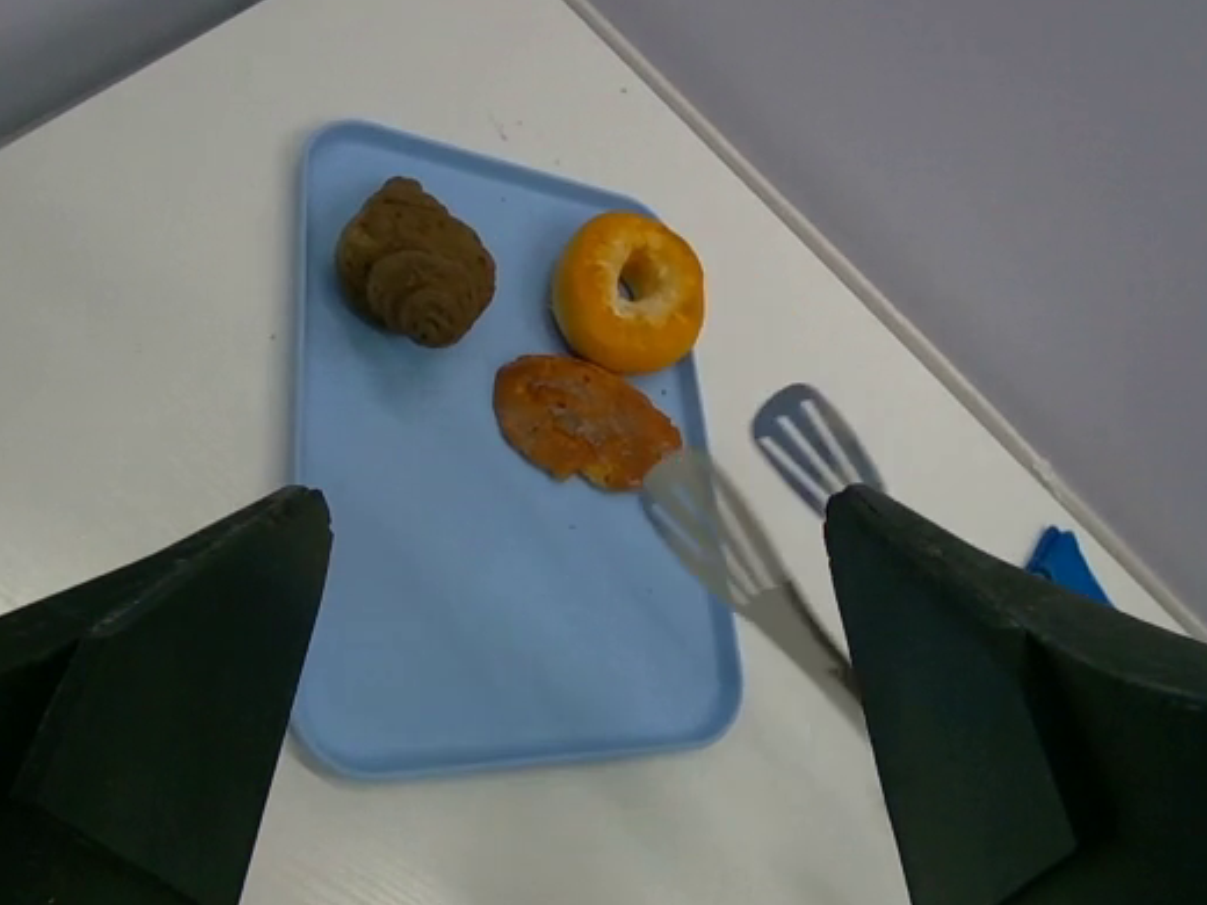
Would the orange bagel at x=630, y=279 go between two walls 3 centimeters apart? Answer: No.
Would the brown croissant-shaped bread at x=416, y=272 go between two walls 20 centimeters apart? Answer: Yes.
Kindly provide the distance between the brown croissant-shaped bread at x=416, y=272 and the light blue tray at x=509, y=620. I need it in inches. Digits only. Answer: 6.2
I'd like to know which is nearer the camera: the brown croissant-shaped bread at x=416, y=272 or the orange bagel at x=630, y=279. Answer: brown croissant-shaped bread
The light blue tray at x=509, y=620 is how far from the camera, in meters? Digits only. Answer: 0.405
